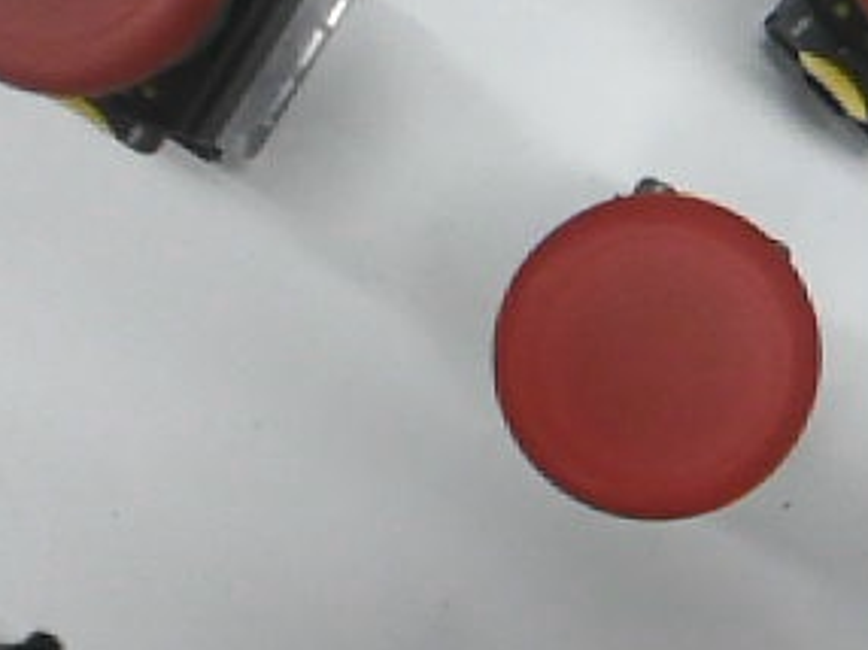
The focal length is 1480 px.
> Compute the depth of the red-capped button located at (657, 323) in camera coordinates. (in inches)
6.8 in
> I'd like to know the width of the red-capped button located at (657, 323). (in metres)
0.037 m
